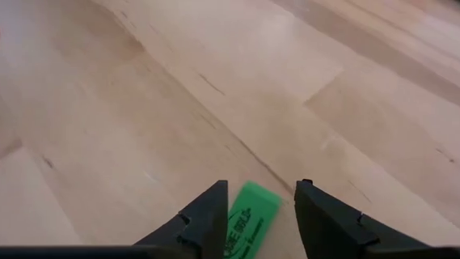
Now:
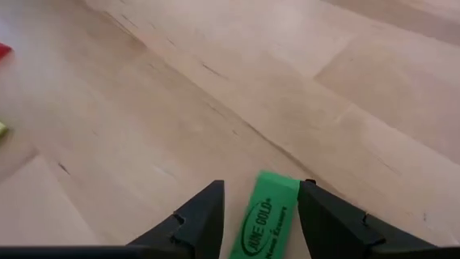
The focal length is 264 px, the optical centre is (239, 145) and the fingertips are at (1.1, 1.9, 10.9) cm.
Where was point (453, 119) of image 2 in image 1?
[421, 157]
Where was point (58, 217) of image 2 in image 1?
[41, 214]
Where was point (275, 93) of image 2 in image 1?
[266, 113]
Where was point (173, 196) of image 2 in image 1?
[159, 201]
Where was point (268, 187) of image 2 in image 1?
[250, 198]
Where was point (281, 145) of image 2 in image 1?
[267, 162]
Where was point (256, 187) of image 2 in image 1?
[239, 196]
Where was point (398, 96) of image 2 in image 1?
[376, 130]
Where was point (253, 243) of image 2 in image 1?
[228, 247]
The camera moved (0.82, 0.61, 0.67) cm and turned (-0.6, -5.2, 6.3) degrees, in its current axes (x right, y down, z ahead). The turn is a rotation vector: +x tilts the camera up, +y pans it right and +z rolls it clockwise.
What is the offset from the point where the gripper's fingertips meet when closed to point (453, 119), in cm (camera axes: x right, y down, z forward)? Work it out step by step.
In image 1: (421, 157)
Lens distortion: small, but there's too little parallax to triangulate reliably
Depth ~ 13.0 cm
Right of the camera ~ 10.7 cm
Down from the camera ~ -1.3 cm
Offset = (right, down, depth) - fingertips = (10.7, -1.3, 13.0) - (1.1, 1.9, 10.9) = (9.6, -3.2, 2.1) cm
If I closed now, would that point be between the fingertips? no
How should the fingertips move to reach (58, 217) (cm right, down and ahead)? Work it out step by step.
In image 1: (41, 214)
Lens distortion: small
Without the rotation = (41, 214) rotated by (0.6, 5.2, -6.3) degrees = (84, 226)
Disparity in x = 84 - 58 = 26 px
Pixels from centre = 84 - 239 = -155 px
Depth = (focal length * move right - pixels from centre * move ahead) / disparity = (264 * 0.82 - (-155) * 0.67) / 26 = (216.48 - (-103.85)) / 26 = 320.33 / 26 = 12.3 cm
Right of the camera ~ -8.6 cm
Down from the camera ~ 3.4 cm
Offset = (right, down, depth) - fingertips = (-8.6, 3.4, 12.3) - (1.1, 1.9, 10.9) = (-9.7, 1.5, 1.4) cm
If I closed now, would that point be between the fingertips? no
